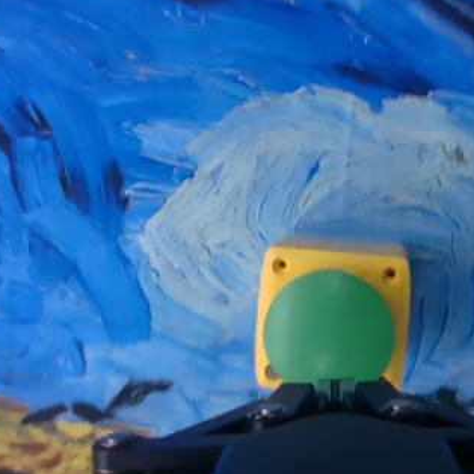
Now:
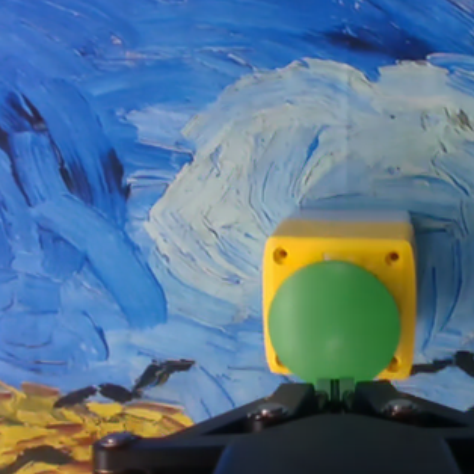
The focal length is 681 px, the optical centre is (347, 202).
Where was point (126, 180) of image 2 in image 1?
[124, 191]
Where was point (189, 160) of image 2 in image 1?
[190, 176]
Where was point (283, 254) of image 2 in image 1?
[282, 264]
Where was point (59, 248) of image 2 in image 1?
[49, 256]
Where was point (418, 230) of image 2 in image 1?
[411, 258]
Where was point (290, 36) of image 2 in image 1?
[300, 65]
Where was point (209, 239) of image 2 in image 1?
[201, 256]
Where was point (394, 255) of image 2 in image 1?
[391, 272]
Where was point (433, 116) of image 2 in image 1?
[431, 151]
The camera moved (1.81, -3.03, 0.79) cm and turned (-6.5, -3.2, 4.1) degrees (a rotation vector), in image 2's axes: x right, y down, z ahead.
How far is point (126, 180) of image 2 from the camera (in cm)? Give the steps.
Match in image 1: (124, 191)
Lens distortion: small
Without the rotation = (124, 191) rotated by (6.5, 3.2, -4.1) degrees = (161, 129)
Shift in y = 129 - 180 = -51 px
Pixels from centre = 129 - 202 = -73 px
Depth = (focal length * move down - pixels from centre * move ahead) / shift = (681 * (-3.03) - (-73) * 0.79) / (-51) = (-2063.43 - (-57.67)) / (-51) = -2005.76 / (-51) = 39.3 cm
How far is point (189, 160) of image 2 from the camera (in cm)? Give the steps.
Match in image 1: (190, 176)
Lens distortion: small
Without the rotation = (190, 176) rotated by (6.5, 3.2, -4.1) degrees = (224, 109)
Shift in y = 109 - 160 = -51 px
Pixels from centre = 109 - 202 = -93 px
Depth = (focal length * move down - pixels from centre * move ahead) / shift = (681 * (-3.03) - (-93) * 0.79) / (-51) = (-2063.43 - (-73.47)) / (-51) = -1989.96 / (-51) = 39.0 cm
